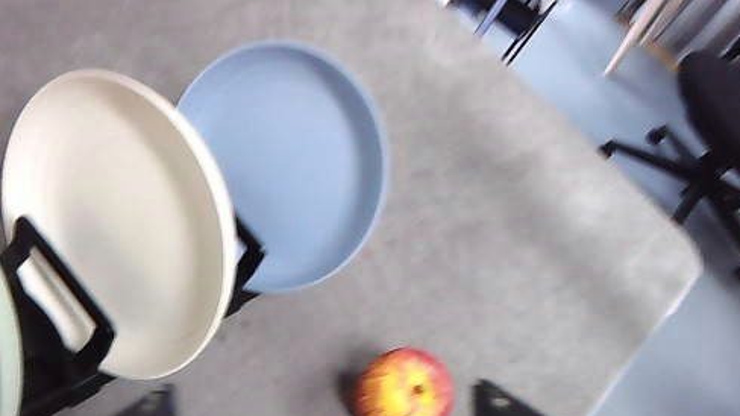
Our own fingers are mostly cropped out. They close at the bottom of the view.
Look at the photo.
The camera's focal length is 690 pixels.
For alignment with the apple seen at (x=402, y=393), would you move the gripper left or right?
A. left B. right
B

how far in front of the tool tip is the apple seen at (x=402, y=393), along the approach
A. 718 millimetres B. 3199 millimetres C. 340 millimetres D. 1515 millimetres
C

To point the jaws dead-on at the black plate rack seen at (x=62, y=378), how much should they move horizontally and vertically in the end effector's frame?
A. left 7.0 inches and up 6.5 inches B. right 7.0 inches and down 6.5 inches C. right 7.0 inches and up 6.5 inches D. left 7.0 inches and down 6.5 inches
D

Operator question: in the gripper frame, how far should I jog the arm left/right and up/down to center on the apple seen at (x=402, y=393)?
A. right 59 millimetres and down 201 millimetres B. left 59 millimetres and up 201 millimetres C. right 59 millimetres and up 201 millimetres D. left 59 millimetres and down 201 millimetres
A

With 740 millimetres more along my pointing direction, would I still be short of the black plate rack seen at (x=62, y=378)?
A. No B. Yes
A

